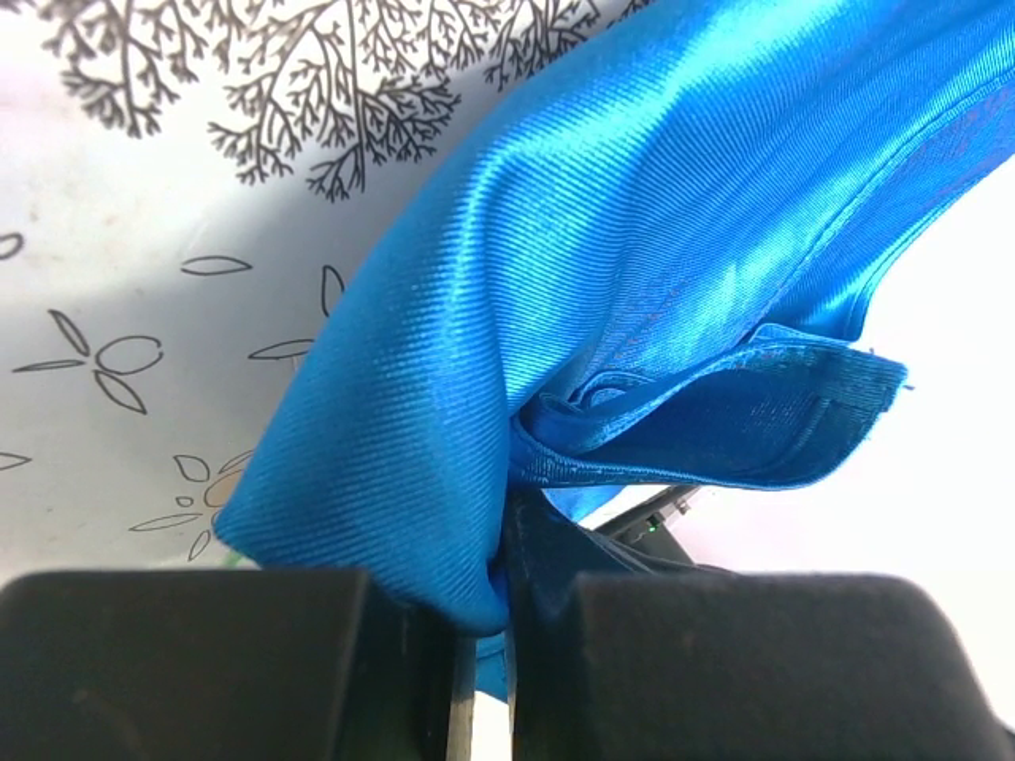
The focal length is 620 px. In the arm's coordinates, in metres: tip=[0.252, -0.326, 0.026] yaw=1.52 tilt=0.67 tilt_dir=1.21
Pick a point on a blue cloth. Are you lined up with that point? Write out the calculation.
Blue cloth: at (501, 332)
Going straight down, the gripper lands at: (474, 442)
Offset right in the picture ≈ -0.003 m
Offset up in the picture ≈ 0.069 m
Picture right, in the arm's axes = (cos(yaw), sin(yaw)) = (cos(1.52), sin(1.52)) = (0.051, 0.999)
Picture up, in the arm's axes = (-sin(yaw), cos(yaw)) = (-0.999, 0.051)
Move = offset right · picture right + offset up · picture up = -0.003 · (0.051, 0.999) + 0.069 · (-0.999, 0.051) = (-0.069, 0.001) m
Goal = tip + move = (0.252, -0.326) + (-0.069, 0.001) = (0.183, -0.325) m
Distance to move = √((-0.069)² + 0.001²) = 0.069 m
Lined up (within 0.02 m)? 0.069 ≥ 0.02, so no
